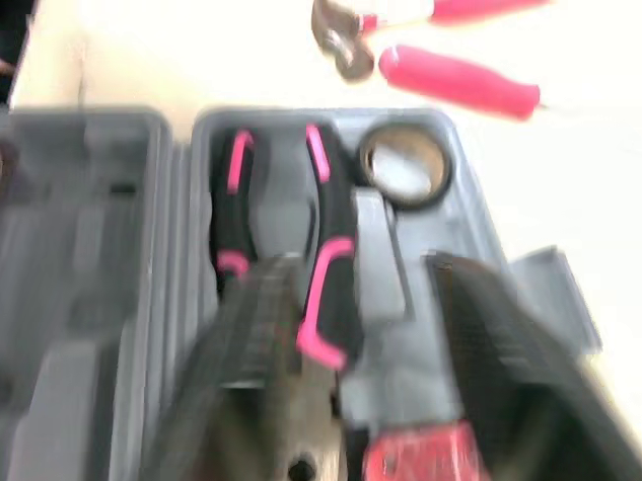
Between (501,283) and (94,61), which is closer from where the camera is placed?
(501,283)

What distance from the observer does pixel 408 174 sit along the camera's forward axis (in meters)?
0.17

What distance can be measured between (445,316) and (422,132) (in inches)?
4.30

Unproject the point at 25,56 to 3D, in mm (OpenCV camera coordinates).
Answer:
(-146, -91, 196)

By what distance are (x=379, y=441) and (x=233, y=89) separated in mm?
178

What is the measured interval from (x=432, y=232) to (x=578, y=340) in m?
0.06

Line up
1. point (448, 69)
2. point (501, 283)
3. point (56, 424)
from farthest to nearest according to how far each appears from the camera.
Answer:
point (448, 69)
point (56, 424)
point (501, 283)

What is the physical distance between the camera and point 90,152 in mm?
161

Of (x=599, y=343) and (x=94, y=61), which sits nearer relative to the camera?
(x=599, y=343)

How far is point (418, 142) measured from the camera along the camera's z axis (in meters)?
0.17

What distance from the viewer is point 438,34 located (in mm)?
242

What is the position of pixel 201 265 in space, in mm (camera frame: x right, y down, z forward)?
(-41, 9, 137)

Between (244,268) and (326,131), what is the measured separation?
0.06m

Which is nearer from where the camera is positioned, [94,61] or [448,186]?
[448,186]

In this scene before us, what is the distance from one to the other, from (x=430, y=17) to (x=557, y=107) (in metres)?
0.09

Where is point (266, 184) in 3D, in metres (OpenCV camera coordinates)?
(-0.023, -0.024, 0.169)

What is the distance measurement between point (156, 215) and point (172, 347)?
48 mm

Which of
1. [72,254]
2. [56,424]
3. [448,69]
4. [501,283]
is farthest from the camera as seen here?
[448,69]

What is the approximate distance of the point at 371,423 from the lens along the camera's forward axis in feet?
0.41

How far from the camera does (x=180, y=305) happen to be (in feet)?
0.43

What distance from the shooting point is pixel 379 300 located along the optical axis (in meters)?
0.14

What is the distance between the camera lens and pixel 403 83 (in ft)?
0.69

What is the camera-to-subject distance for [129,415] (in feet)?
0.39
